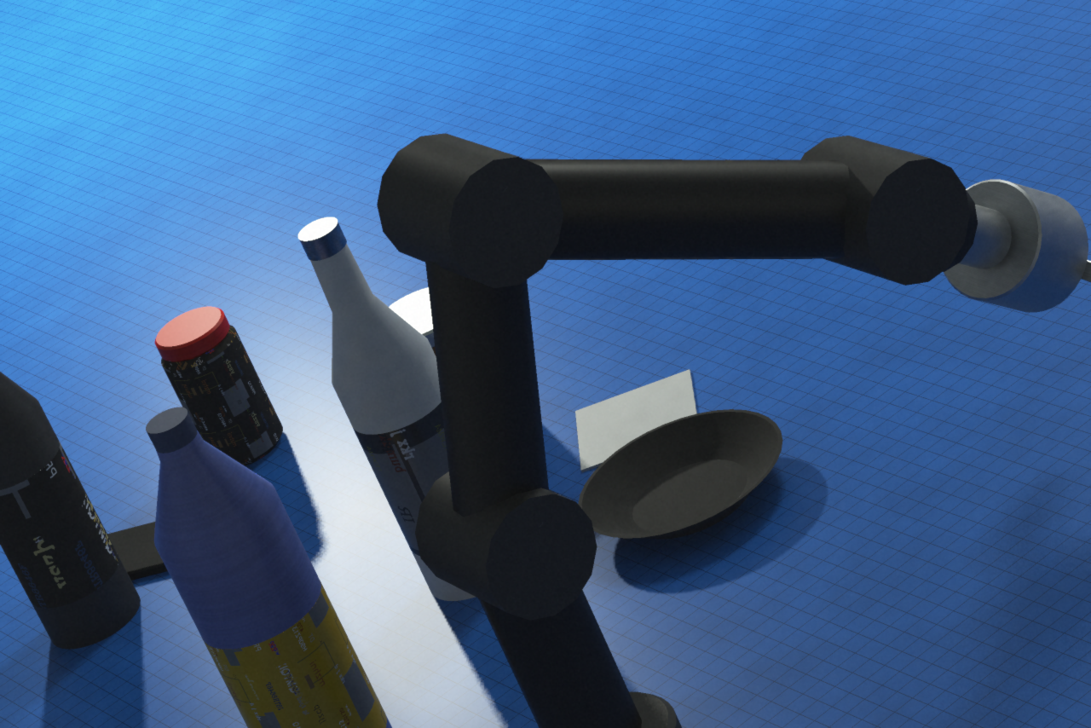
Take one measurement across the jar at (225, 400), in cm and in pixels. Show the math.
True size ≈ 13.2 cm
Edges: (182, 314), (255, 460)
Apparent size = √((255 − 182)² + (460 − 314)²) = 163 px
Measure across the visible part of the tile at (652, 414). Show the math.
True size ≈ 9.4 cm
Edges: (579, 441), (694, 399)
Apparent size = √((694 − 579)² + (441 − 399)²) = 122 px
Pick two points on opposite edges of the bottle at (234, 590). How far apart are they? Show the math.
True size ≈ 8.7 cm
Edges: (189, 613), (307, 554)
Apparent size = √((307 − 189)² + (613 − 554)²) = 132 px
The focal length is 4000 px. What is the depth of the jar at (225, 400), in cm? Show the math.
Depth = focal length × true size / apparent size = 4000 × 13.2 / 163 = 323.9 cm
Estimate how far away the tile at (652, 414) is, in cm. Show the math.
Depth = focal length × true size / apparent size = 4000 × 9.4 / 122 = 308.2 cm
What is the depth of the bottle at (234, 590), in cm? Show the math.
Depth = focal length × true size / apparent size = 4000 × 8.7 / 132 = 263.6 cm
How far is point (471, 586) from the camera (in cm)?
253.2
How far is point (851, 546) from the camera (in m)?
2.781
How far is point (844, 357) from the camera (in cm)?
301.5
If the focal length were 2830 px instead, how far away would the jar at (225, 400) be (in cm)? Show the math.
Depth = focal length × true size / apparent size = 2830 × 13.2 / 163 = 229.2 cm
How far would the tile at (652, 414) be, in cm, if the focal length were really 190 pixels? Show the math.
Depth = focal length × true size / apparent size = 190 × 9.4 / 122 = 14.6 cm
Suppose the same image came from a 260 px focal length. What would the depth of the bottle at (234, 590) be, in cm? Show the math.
Depth = focal length × true size / apparent size = 260 × 8.7 / 132 = 17.1 cm
